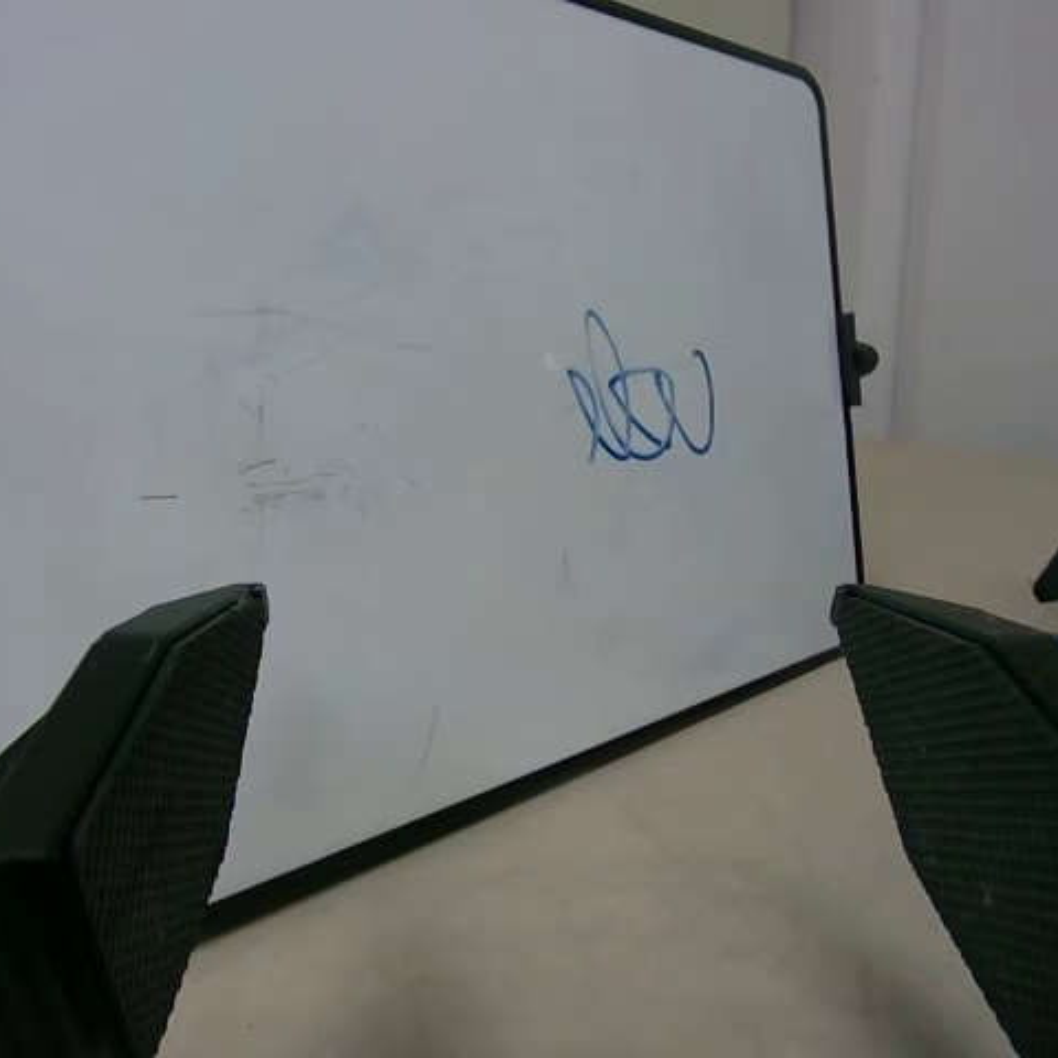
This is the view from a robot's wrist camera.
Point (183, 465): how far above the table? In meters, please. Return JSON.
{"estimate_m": 0.093}
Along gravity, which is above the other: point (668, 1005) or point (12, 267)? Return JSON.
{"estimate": "point (12, 267)"}
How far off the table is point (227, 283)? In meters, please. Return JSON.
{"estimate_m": 0.127}
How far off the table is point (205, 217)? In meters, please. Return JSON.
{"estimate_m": 0.140}
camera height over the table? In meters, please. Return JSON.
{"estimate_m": 0.124}
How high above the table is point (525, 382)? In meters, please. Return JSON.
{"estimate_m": 0.102}
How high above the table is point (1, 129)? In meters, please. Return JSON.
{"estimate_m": 0.154}
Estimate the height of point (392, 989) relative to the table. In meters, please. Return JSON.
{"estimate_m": 0.000}
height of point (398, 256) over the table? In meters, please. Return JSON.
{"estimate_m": 0.132}
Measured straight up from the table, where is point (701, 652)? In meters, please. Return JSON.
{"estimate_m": 0.020}
